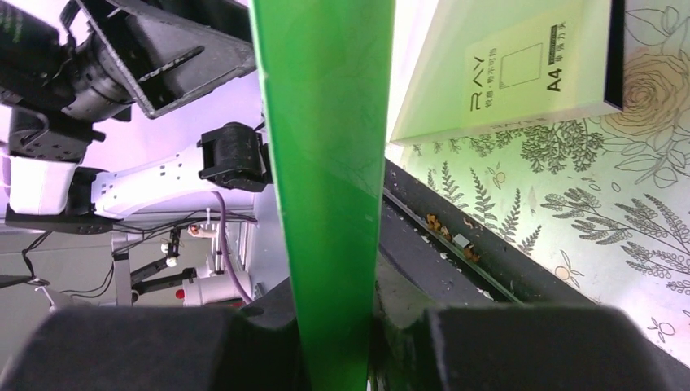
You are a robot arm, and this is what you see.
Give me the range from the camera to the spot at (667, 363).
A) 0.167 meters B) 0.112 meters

A)

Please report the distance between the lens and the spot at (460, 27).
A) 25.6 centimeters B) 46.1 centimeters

A)

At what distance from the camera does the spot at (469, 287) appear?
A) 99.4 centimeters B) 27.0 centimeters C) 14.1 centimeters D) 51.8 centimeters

B)

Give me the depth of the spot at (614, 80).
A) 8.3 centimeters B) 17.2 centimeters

B)

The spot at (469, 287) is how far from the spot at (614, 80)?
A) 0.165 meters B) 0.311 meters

A)

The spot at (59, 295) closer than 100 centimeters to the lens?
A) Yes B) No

A)

